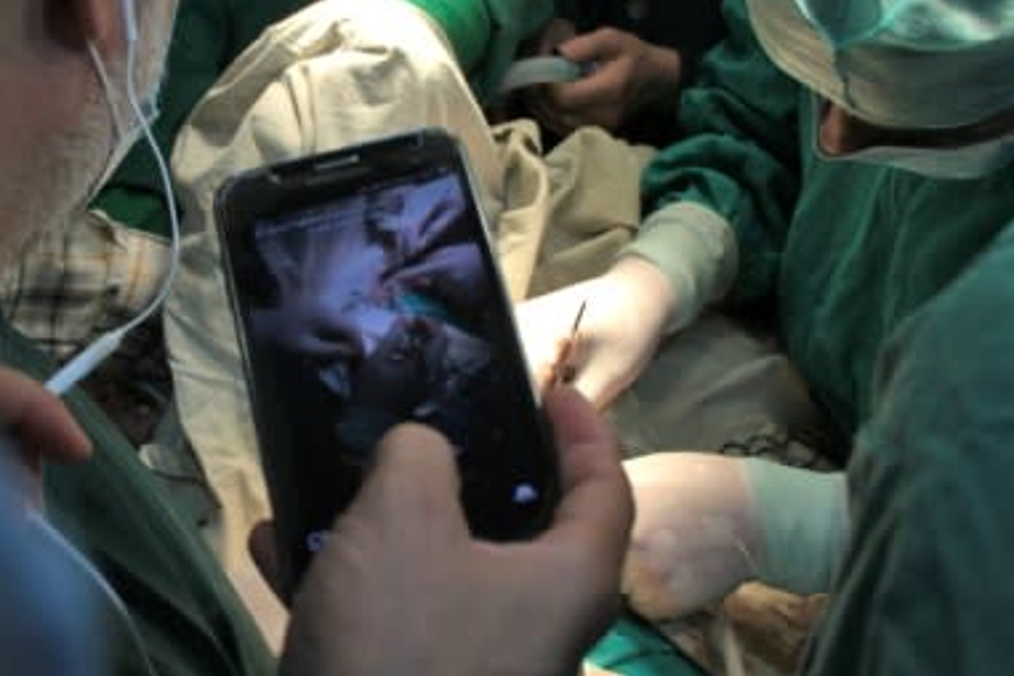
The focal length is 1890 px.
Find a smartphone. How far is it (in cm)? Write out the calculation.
Position in the image: (379, 331)
Opposite edges: (310, 155), (491, 538)
Size in the image = √((491 - 310)² + (538 - 155)²) = 424 px
Physical size ≈ 14.6 cm
Distance from the camera = focal length × physical size / size in the image = 1890 × 14.6 / 424 = 65.1 cm
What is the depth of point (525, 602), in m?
0.543
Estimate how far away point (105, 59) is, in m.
0.662
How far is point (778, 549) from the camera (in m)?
0.807
